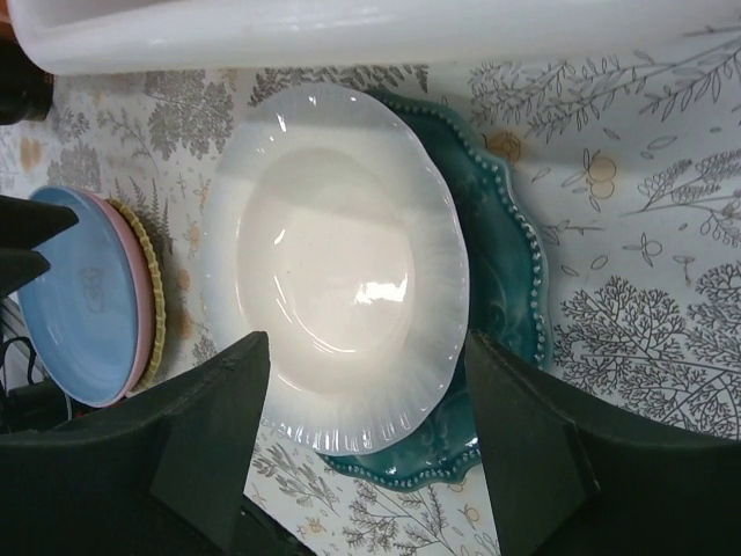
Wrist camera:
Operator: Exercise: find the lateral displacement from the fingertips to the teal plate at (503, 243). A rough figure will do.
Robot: 56 millimeters to the right, approximately.
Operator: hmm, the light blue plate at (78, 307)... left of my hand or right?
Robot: The answer is left.
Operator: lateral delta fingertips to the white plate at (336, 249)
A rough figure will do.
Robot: Maybe 18 millimeters to the left.
